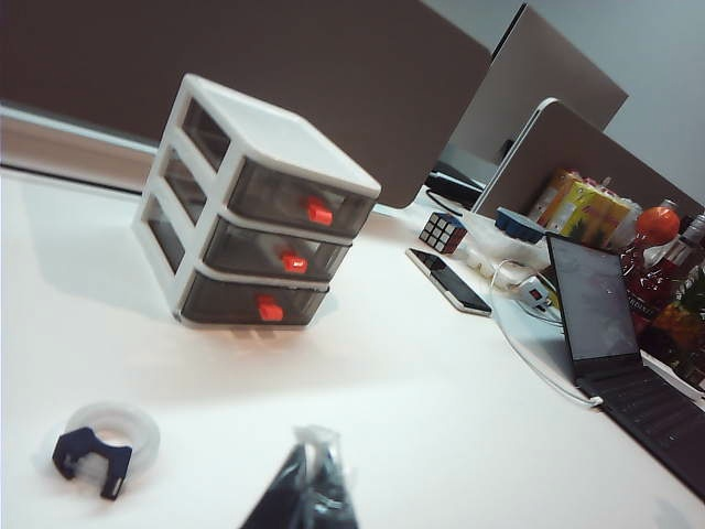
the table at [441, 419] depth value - 46 cm
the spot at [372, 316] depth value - 58 cm
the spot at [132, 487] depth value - 27 cm
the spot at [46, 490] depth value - 24 cm
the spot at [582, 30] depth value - 174 cm
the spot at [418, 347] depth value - 56 cm
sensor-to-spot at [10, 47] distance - 52 cm
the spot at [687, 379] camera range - 95 cm
